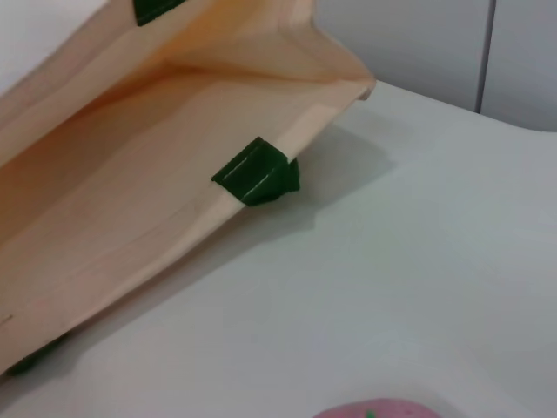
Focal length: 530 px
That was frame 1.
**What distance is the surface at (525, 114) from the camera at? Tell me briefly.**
About 15.3 inches.

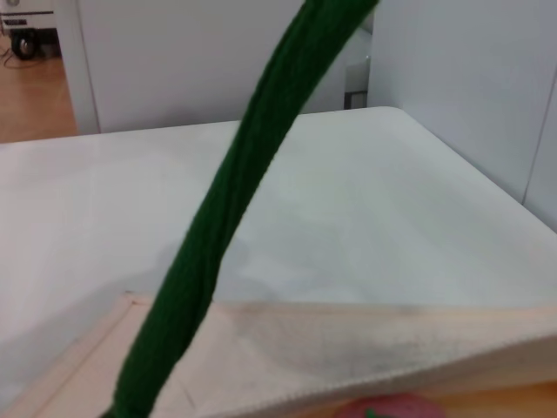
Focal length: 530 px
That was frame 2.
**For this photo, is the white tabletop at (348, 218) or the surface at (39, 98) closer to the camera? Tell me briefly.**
The white tabletop at (348, 218), by the look of it.

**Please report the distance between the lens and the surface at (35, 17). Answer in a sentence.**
The camera is 129.8 inches from the surface at (35, 17).

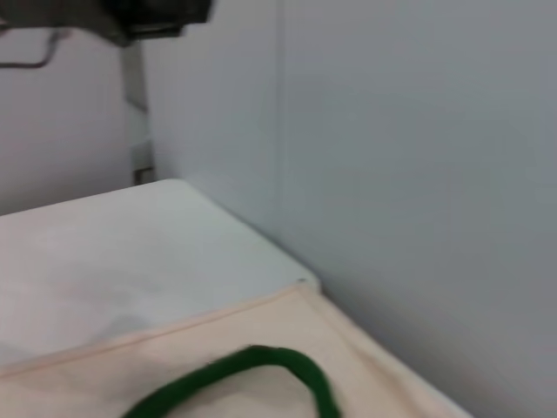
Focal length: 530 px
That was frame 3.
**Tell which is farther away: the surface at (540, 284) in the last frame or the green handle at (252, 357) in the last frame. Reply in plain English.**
The green handle at (252, 357) in the last frame, by depth.

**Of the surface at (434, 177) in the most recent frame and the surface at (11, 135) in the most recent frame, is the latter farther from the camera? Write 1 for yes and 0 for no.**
1

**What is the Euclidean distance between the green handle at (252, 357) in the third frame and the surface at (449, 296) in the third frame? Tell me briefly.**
~7.2 inches

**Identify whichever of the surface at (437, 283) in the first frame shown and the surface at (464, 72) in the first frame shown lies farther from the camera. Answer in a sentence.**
The surface at (464, 72) in the first frame shown is further.

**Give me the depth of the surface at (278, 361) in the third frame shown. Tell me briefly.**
About 19.0 inches.

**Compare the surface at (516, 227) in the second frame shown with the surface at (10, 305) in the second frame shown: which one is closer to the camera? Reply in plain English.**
The surface at (10, 305) in the second frame shown, it seems.

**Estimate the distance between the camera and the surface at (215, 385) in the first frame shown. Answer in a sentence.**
I'd say 9.7 inches.

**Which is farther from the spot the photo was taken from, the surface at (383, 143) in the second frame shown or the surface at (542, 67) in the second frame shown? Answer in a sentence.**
The surface at (383, 143) in the second frame shown is farther.

